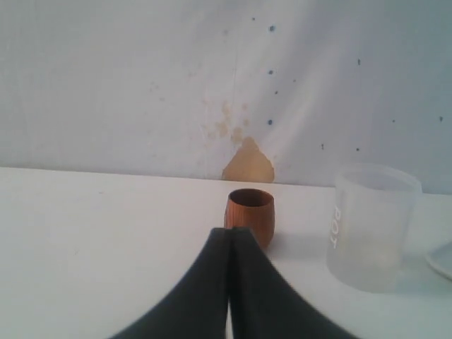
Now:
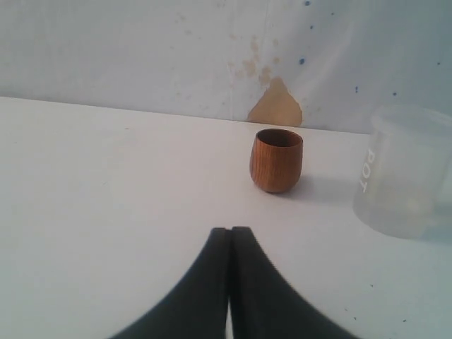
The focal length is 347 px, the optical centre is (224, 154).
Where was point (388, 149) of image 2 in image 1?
[351, 206]
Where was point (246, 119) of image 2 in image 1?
[220, 177]
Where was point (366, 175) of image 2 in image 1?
[335, 232]
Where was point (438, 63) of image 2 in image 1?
[394, 122]
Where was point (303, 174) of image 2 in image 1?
[276, 232]
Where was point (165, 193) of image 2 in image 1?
[139, 259]
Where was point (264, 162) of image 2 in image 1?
[238, 222]
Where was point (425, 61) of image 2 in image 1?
[381, 120]
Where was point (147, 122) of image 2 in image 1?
[122, 184]
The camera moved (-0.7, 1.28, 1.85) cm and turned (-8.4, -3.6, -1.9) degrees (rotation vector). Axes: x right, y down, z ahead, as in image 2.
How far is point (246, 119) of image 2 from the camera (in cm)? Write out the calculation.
Match in image 1: (220, 177)
Lens distortion: small
With the camera's turn undone = (220, 177) rotated by (8.4, 3.6, 1.9) degrees = (242, 126)
Parallax in y = 126 - 119 = 7 px, too small to triangulate
Estimated depth ~ 70.7 cm
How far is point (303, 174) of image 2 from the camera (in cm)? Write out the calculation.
Match in image 1: (276, 232)
Lens distortion: small
With the camera's turn undone = (276, 232) rotated by (8.4, 3.6, 1.9) degrees = (295, 182)
Parallax in x = 295 - 303 = -8 px, too small to triangulate
Estimated depth ~ 54.6 cm
